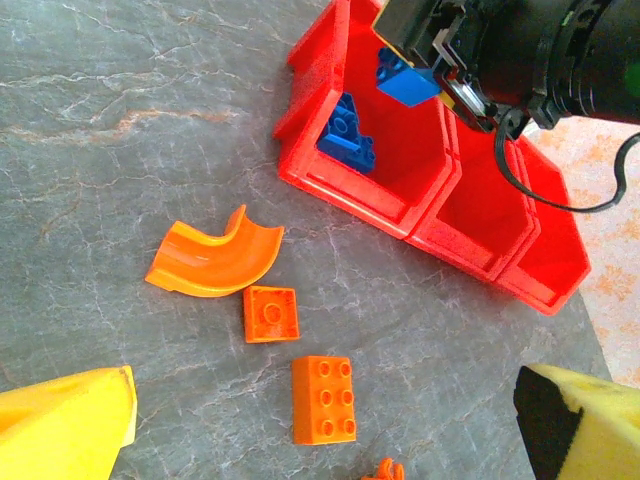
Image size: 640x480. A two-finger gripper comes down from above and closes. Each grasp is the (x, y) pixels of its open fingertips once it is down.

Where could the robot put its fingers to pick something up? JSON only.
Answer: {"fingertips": [[310, 339], [327, 466]]}

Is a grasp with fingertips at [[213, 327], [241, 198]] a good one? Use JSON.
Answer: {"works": true}

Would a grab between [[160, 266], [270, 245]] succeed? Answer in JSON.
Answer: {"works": false, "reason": "too_narrow"}

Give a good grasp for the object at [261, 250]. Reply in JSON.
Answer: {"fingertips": [[206, 322], [269, 218]]}

